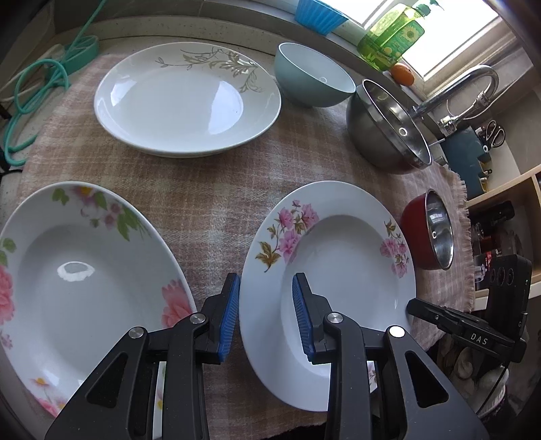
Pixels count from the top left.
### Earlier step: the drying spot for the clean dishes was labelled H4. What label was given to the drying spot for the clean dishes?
The drying spot was labelled H4.

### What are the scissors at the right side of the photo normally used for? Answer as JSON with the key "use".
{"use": "cutting things"}

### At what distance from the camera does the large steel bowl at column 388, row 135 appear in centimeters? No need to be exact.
18 centimetres

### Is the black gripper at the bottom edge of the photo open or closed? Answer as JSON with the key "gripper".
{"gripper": "open"}

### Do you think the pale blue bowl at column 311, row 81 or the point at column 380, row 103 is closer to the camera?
the pale blue bowl at column 311, row 81

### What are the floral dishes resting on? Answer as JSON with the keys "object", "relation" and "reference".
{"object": "floral dishes", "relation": "on", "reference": "brown cloth"}

